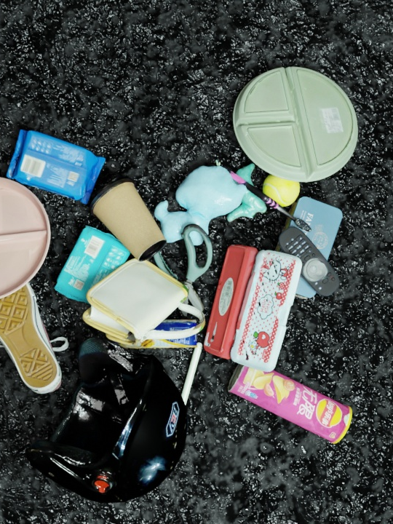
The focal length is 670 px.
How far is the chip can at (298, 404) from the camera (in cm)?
117.6
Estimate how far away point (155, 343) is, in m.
1.141
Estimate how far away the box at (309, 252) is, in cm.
119.2
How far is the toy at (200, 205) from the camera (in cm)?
118.8
